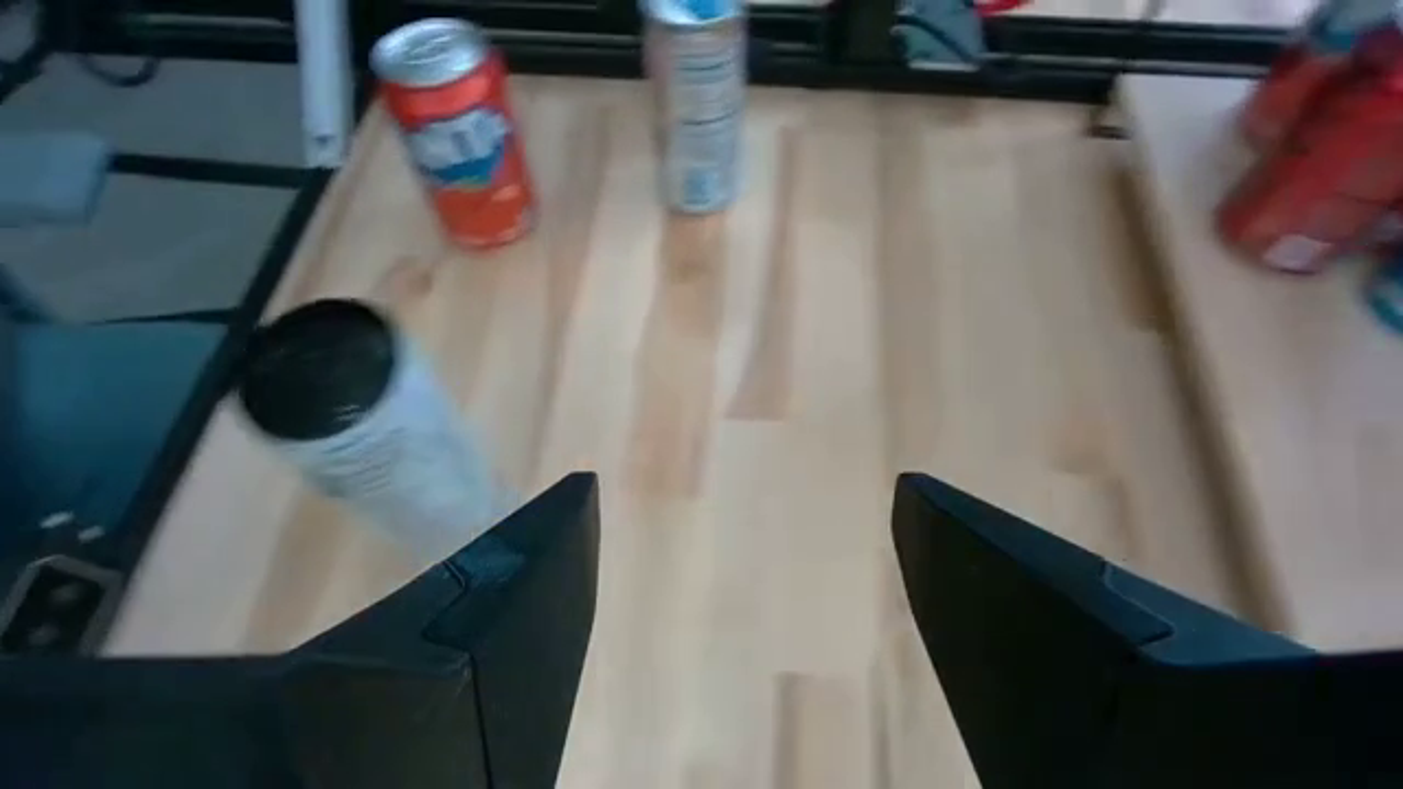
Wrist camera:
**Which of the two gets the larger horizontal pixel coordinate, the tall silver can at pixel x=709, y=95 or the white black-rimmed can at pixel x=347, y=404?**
The tall silver can

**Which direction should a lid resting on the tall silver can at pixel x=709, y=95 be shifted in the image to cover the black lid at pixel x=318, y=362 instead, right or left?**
Left

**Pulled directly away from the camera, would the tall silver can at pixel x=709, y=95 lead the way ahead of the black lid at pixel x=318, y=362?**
Yes

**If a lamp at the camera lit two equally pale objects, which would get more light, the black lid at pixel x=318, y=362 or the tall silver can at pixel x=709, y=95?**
The black lid

